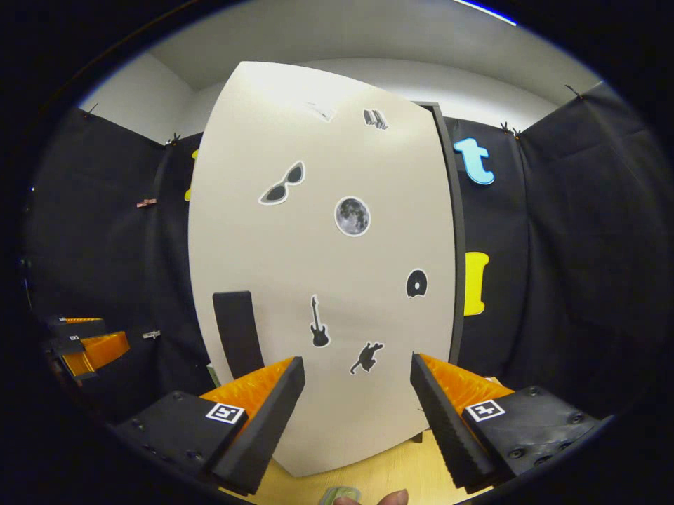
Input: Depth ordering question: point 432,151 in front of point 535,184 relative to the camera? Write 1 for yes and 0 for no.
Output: 1
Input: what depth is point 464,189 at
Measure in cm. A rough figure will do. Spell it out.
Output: Eighty-one centimetres
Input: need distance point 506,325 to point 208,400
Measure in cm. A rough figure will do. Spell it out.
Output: One hundred twenty centimetres
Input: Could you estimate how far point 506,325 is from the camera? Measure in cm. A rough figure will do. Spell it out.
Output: Eighty-one centimetres
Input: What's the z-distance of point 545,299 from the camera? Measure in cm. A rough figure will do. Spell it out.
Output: Sixty-seven centimetres
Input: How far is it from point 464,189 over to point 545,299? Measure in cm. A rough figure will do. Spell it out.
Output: Sixty-nine centimetres
